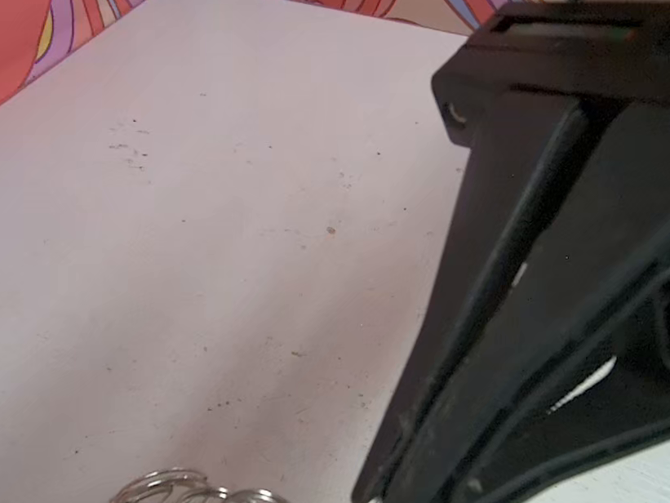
Prompt: Find the distance between the surface at [170, 411] and the camera.
A: 51.2 in
B: 13.2 in
C: 100.8 in
D: 26.0 in
Response: B

Prompt: depth from camera for the surface at [251, 421]
A: 8.6 in
B: 12.9 in
C: 3.9 in
D: 5.8 in
Response: B

Prompt: Please tell me the depth of the surface at [219, 425] as seen from the camera.
A: 24.6 in
B: 12.9 in
C: 6.7 in
Response: B

Prompt: Between the surface at [130, 389] and the surface at [298, 88], which is further from where the shot was taken?
A: the surface at [298, 88]
B: the surface at [130, 389]
Response: A

Prompt: Let me know the depth of the surface at [161, 192].
A: 5.8 in
B: 8.6 in
C: 18.7 in
D: 12.7 in
Response: C

Prompt: How far back from the lens is the surface at [36, 406]?
A: 22.6 in
B: 8.0 in
C: 13.5 in
Response: C

